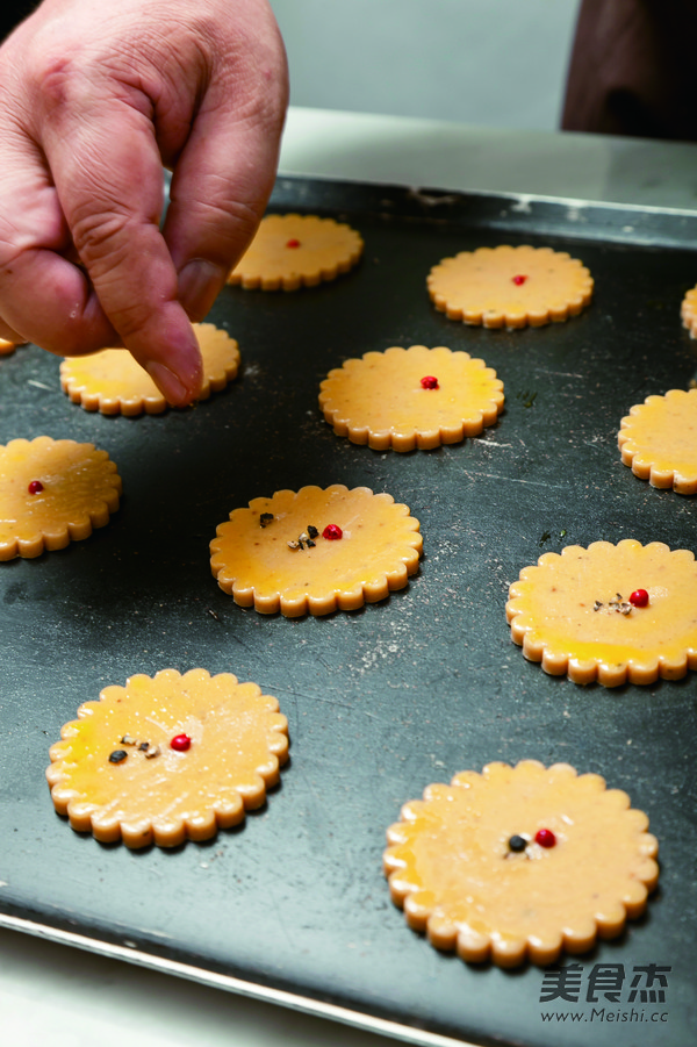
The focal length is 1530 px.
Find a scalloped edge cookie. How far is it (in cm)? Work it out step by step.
Position in the image: (527, 876)
Opposite edges: (383, 869), (655, 855)
Size in pixels = √((655 − 383)² + (869 − 855)²) = 272 px
Actual size ≈ 6.0 cm
Depth = focal length × actual size ÷ size in pixels = 1530 × 6.0 ÷ 272 = 33.8 cm
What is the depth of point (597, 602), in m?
0.40
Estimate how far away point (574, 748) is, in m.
0.36
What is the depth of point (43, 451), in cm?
46.5
